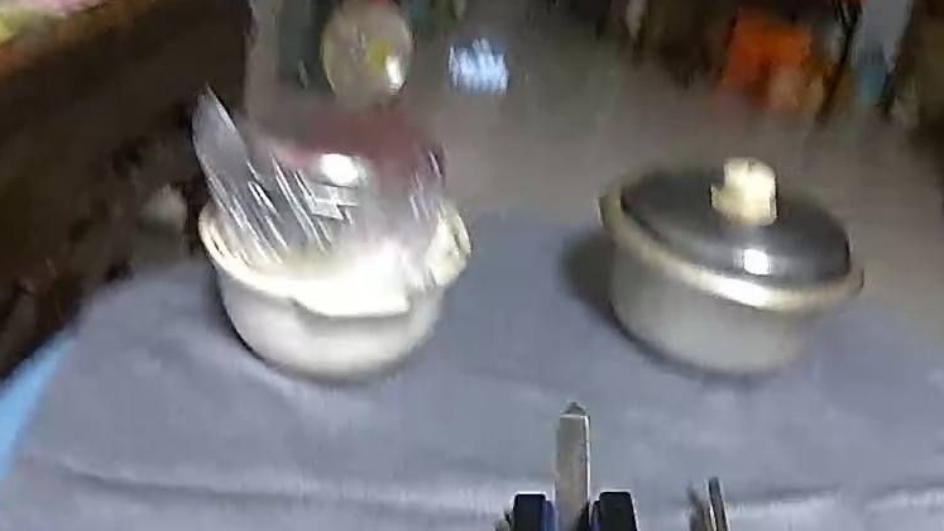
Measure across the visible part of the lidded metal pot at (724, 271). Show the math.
True size ≈ 20.5 cm
Opposite edges: (608, 283), (854, 252)
Apparent size = √((854 − 608)² + (283 − 252)²) = 248 px
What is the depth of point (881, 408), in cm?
62.4
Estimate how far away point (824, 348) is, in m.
0.694
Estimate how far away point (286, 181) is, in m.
0.442
